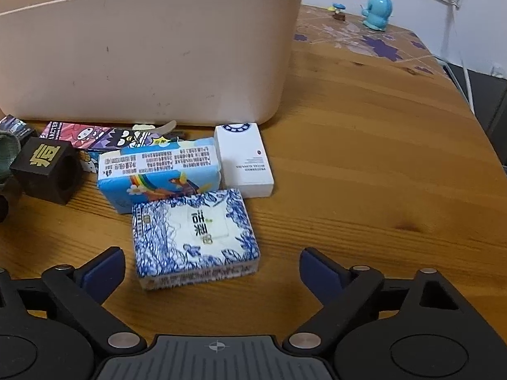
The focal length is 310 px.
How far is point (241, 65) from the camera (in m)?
0.190
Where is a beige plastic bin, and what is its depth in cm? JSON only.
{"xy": [185, 37], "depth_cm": 17.4}
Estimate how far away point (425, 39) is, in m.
0.480
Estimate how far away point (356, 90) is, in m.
0.298
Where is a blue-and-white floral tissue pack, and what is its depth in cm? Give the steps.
Pixel: (198, 237)
Endpoints: (134, 248), (251, 229)
Apparent size = √((251 − 134)² + (248 − 229)²) = 119 px
True size ≈ 6.3 cm
Distance = focal length × true size ÷ apparent size = 310 × 6.3 ÷ 119 = 16.4 cm
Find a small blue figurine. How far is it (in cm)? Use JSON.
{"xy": [379, 5], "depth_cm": 40.4}
